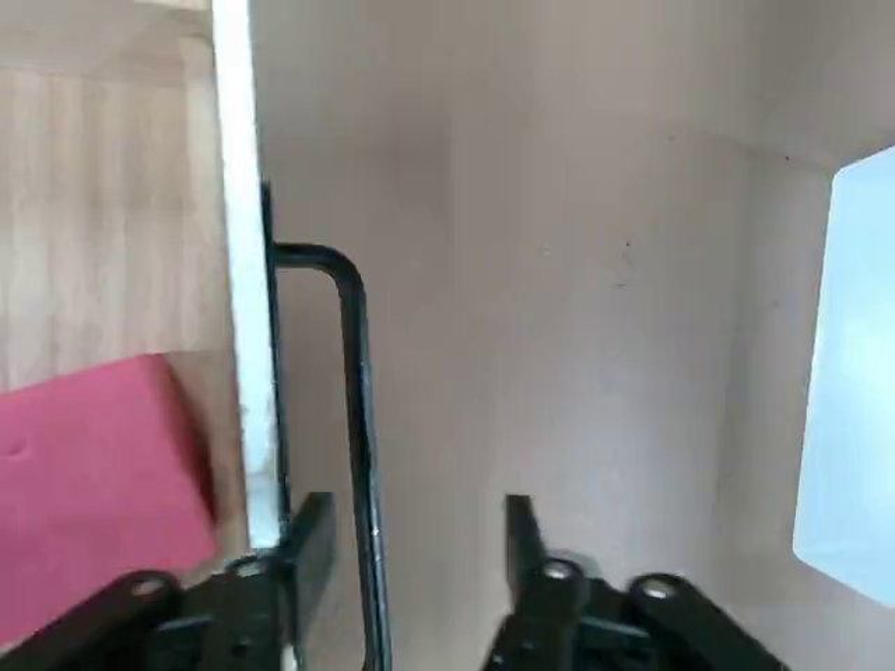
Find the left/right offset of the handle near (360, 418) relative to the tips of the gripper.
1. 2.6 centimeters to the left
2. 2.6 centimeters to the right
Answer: 1
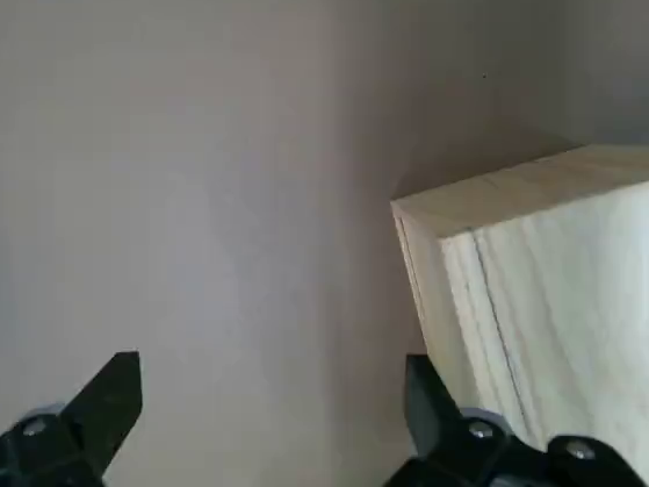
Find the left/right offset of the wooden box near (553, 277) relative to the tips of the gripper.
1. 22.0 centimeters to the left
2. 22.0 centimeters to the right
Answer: 2
